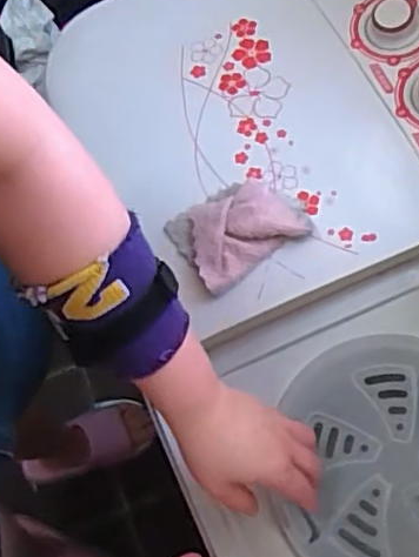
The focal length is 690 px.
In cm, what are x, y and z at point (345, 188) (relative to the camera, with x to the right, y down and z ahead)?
(12.8, -8.5, 64.0)

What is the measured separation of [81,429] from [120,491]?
143 mm

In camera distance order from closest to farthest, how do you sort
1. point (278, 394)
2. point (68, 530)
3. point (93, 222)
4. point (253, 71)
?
1. point (93, 222)
2. point (278, 394)
3. point (253, 71)
4. point (68, 530)

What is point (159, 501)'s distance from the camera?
4.514 feet

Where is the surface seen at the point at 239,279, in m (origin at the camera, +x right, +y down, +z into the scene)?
(0.027, -0.001, 0.611)

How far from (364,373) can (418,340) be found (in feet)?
0.197

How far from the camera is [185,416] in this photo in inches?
18.77

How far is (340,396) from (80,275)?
30.3 cm

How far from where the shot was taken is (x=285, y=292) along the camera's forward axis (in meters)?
0.610

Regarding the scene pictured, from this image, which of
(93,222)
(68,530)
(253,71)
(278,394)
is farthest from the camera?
(68,530)

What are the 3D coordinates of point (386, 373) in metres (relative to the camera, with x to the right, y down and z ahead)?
(0.160, 0.084, 0.628)

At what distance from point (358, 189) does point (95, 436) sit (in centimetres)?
90.3

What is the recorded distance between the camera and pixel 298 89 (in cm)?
68.9

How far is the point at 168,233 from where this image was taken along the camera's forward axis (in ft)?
2.113

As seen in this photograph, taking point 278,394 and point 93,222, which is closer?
point 93,222

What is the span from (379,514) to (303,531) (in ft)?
0.214

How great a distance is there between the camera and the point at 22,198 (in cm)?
39.0

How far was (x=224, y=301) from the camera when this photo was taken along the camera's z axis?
2.001ft

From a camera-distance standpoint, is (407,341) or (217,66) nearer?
(407,341)

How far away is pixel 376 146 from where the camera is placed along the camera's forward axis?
65.2 centimetres

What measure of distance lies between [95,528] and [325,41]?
1.025 m

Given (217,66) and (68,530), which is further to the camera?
(68,530)

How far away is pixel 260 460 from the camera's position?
0.511 m
